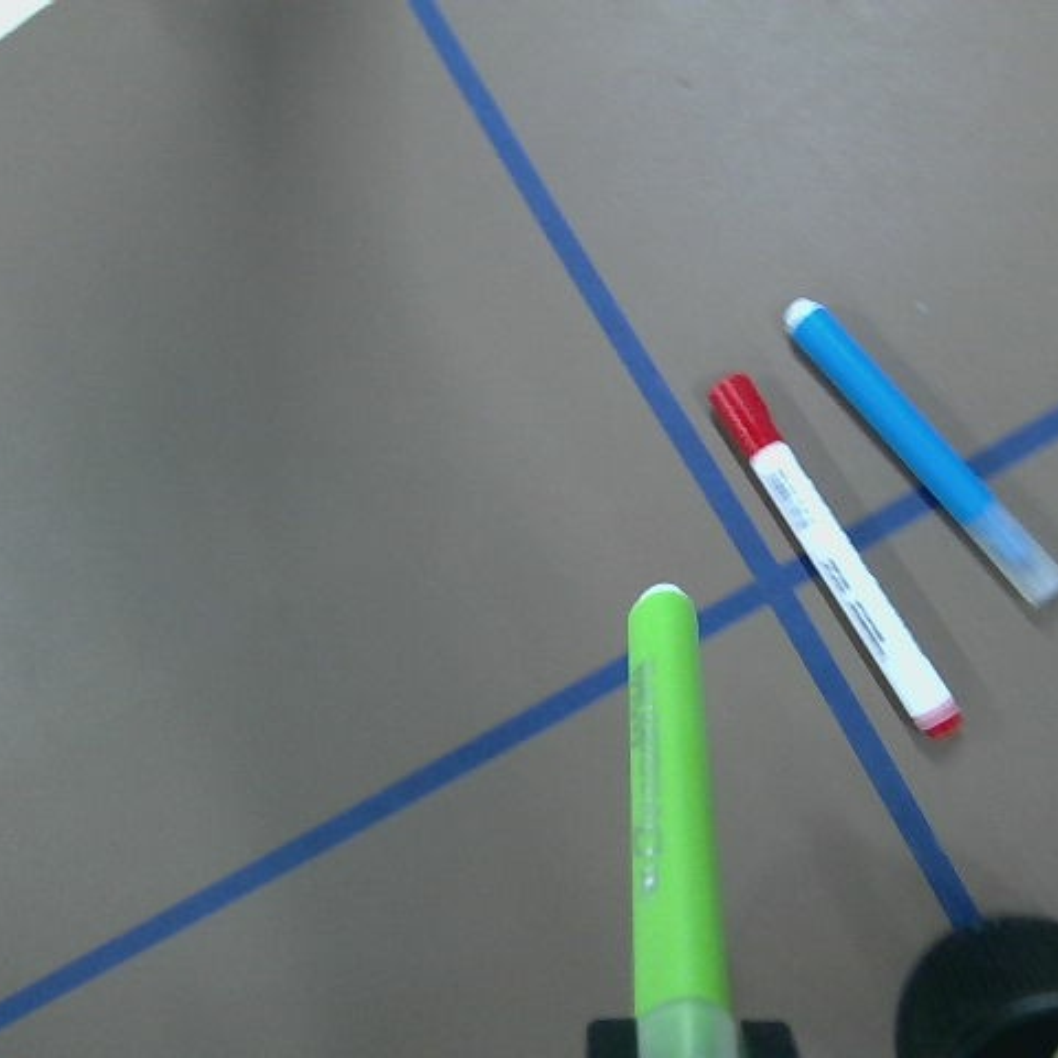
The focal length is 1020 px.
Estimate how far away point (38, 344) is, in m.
0.458
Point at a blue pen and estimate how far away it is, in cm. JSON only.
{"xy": [816, 331], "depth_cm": 36.3}
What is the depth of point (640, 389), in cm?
38.8
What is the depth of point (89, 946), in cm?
40.1
